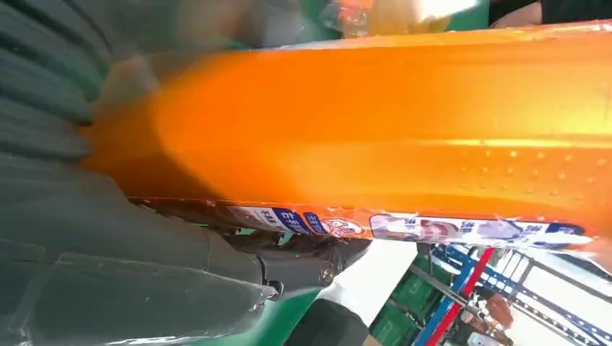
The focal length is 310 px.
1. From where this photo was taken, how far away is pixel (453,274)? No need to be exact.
approx. 1.88 metres
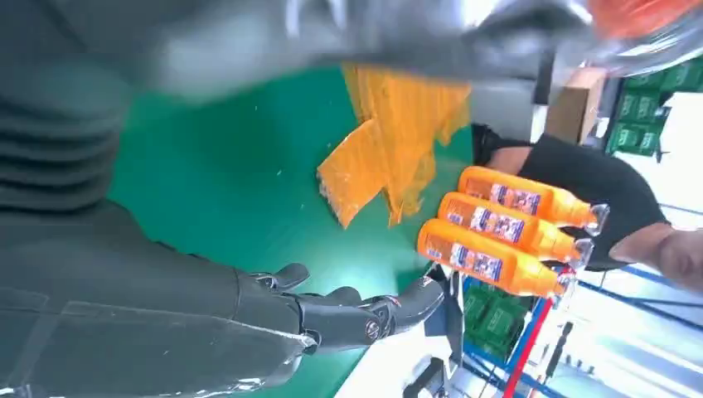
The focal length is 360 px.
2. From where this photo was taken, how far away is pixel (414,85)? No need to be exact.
approx. 0.58 metres
